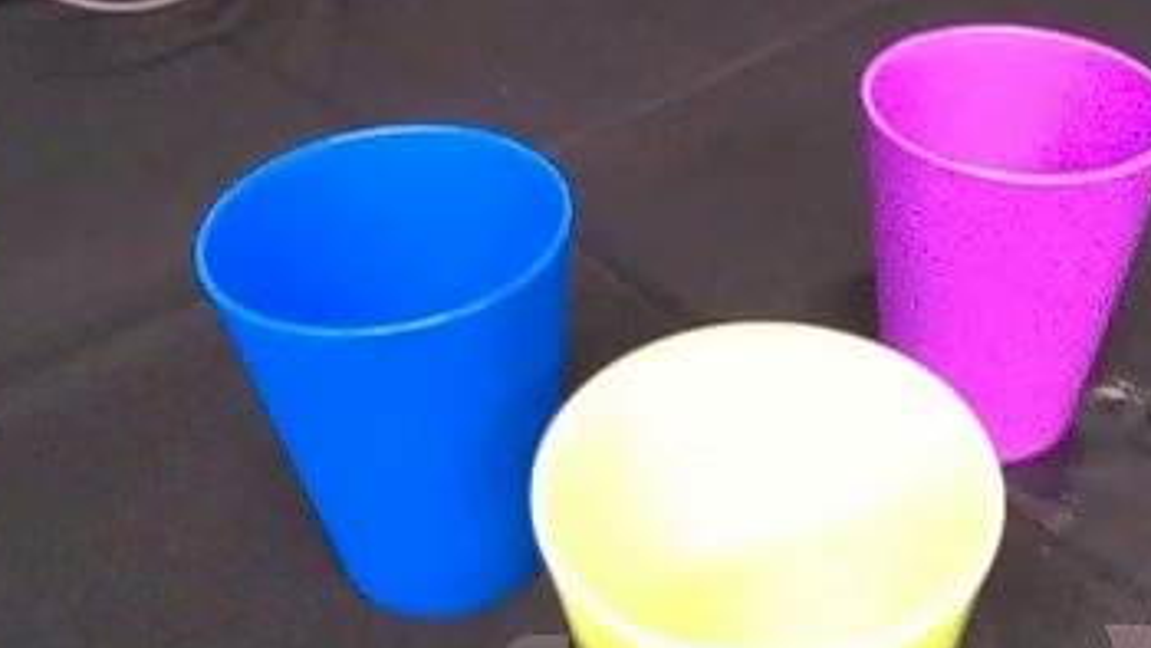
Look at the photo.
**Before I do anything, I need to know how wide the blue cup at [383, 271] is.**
around 5.4 centimeters

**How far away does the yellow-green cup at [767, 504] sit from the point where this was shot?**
around 20.2 centimeters

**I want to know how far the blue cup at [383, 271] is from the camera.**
around 26.0 centimeters

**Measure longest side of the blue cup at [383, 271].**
around 9.2 centimeters

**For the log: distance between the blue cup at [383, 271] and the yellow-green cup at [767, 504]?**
around 10.3 centimeters

